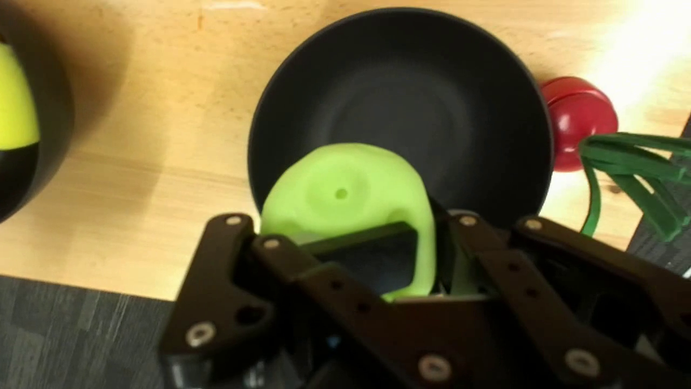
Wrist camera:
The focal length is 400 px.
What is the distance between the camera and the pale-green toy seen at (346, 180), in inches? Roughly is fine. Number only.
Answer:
5
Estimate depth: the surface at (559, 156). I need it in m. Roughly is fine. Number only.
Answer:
0.25
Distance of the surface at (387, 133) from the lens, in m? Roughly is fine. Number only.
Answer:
0.28
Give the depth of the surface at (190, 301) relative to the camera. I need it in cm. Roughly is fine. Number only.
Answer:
9
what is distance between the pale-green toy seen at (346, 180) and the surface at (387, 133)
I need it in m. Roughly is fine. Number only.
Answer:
0.15
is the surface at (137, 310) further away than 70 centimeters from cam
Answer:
yes
